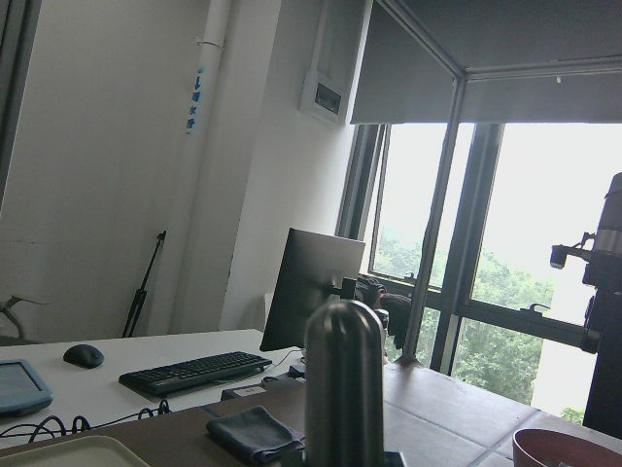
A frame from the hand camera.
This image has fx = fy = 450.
[INFO] depth order pixel (290, 181) vs pixel (130, 365) - farther: pixel (290, 181)
[INFO] pixel (224, 187) vs pixel (491, 419) nearer: pixel (491, 419)
[INFO] lens-to-pixel (318, 28) distance (m): 2.74
[INFO] pixel (212, 200) range from camera (m): 2.59
[INFO] pixel (237, 268) depth from viewpoint (m): 2.52
[INFO] pixel (212, 200) to pixel (130, 365) dist (m): 1.47
